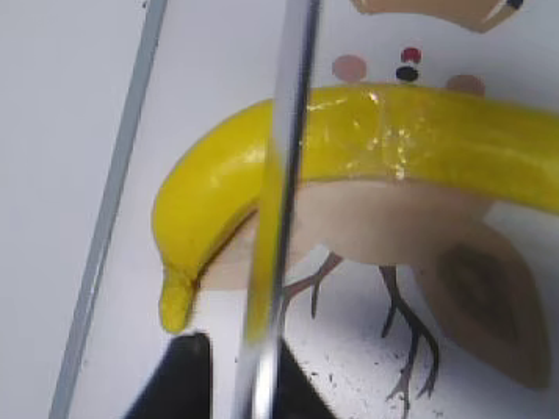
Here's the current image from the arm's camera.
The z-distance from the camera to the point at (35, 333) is 32 cm.
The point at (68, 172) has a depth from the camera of 31 cm.
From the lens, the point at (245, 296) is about 30 cm away.
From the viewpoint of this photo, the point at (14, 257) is 32 cm away.
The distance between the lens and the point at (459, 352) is 28 cm.
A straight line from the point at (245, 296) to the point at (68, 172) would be 9 cm long.
